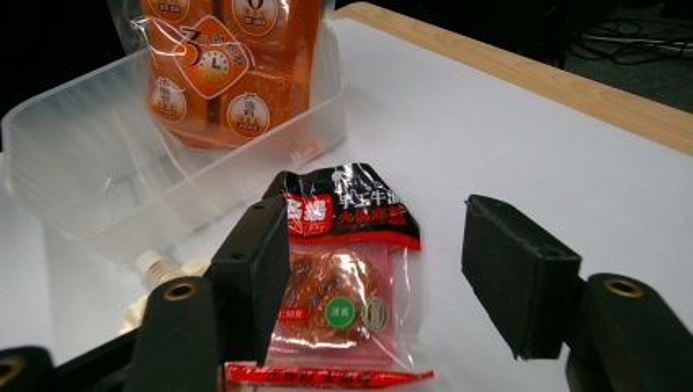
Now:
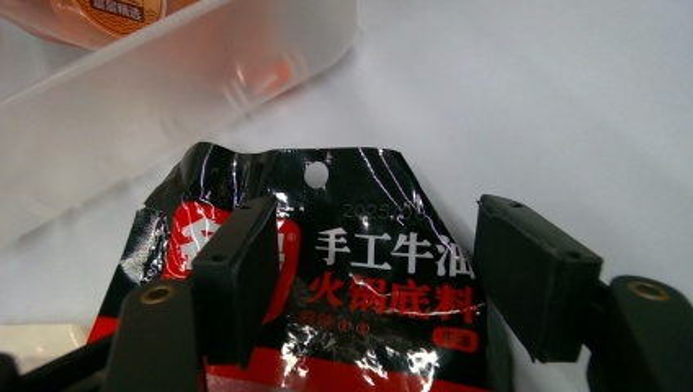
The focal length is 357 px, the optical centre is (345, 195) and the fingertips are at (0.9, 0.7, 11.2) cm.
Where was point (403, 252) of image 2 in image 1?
[374, 197]
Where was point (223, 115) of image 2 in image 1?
[288, 166]
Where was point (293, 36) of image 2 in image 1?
[321, 131]
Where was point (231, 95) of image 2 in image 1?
[294, 156]
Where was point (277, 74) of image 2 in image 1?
[313, 147]
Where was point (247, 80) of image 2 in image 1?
[301, 150]
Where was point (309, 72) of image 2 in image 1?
[327, 146]
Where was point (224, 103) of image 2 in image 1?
[291, 161]
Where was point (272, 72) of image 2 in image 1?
[311, 147]
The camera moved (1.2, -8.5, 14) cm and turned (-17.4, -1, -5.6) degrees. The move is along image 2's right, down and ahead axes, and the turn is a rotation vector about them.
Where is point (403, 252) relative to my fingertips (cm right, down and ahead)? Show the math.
Same point in image 1: (374, 197)
Lens distortion: small
Corrected for the turn = (374, 197) rotated by (17.4, 1, 5.6) degrees = (387, 89)
Parallax in y = 89 − 252 = -163 px
Pixels from centre = 89 − 195 = -106 px
Depth = (focal length × move down − pixels from centre × move ahead) / parallax = (357 × (-8.5) − (-106) × 14) / (-163) = (-3034.5 − (-1484)) / (-163) = -1550.5 / (-163) = 9.5 cm
Right of the camera = (x − centre x) × depth / focal length = (403 − 345) × 9.5 / 357 = 1.5 cm
Down from the camera = (y − centre y) × depth / focal length = (252 − 195) × 9.5 / 357 = 1.5 cm
From the fingertips = (right, down, depth) − fingertips = (1.5, 1.5, 9.5) − (0.9, 0.7, 11.2) = (0.6, 0.8, -1.7) cm
Would the fingertips close on that exact spot? yes
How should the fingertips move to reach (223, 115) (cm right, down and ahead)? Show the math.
Same point in image 1: (288, 166)
Lens distortion: small
Corrected for the turn = (288, 166) rotated by (17.4, 1, 5.6) degrees = (299, 45)
Parallax in x = 299 − 223 = 76 px
Pixels from centre = 299 − 345 = -46 px
Depth = (focal length × move right − pixels from centre × move ahead) / parallax = (357 × 1.2 − (-46) × 14) / 76 = (428.4 − (-644)) / 76 = 1072.4 / 76 = 14.1 cm
Right of the camera = (x − centre x) × depth / focal length = (223 − 345) × 14.1 / 357 = -4.8 cm
Down from the camera = (y − centre y) × depth / focal length = (115 − 195) × 14.1 / 357 = -3.2 cm
From the fingertips = (right, down, depth) − fingertips = (-4.8, -3.2, 14.1) − (0.9, 0.7, 11.2) = (-5.7, -3.9, 2.9) cm
Would the fingertips close on that exact spot? no
